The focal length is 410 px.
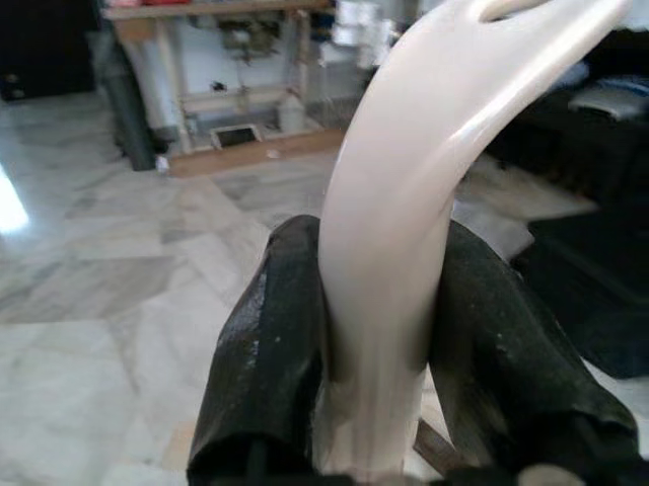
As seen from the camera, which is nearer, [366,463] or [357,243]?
[357,243]

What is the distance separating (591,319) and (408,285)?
103.7 centimetres

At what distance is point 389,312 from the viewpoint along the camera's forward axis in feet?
0.21

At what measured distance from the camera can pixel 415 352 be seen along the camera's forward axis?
0.244 ft

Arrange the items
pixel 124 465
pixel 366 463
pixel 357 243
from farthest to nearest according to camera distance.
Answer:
pixel 124 465
pixel 366 463
pixel 357 243

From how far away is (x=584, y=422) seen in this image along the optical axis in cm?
7.0

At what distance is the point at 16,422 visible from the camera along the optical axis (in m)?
0.85

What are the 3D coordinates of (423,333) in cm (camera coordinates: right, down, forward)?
(1.8, 1.7, 7.2)

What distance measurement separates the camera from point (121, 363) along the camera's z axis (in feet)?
3.10

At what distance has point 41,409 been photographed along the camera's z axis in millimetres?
865

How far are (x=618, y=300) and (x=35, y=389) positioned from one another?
4.165 feet

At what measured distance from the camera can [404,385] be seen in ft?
0.26

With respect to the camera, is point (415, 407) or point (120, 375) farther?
point (120, 375)

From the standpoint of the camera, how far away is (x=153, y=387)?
0.90m

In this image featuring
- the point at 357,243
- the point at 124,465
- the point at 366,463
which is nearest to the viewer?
the point at 357,243

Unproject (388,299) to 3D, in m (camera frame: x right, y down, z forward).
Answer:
(0.010, 0.010, 0.063)

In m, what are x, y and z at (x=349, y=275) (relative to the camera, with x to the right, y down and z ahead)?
(0.004, 0.006, 0.063)

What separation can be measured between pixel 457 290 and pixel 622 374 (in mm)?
1044

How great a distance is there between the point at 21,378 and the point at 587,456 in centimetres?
115.4

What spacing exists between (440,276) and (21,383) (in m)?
1.14

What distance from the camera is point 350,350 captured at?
6.9 cm

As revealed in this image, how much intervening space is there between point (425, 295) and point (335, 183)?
0.02m
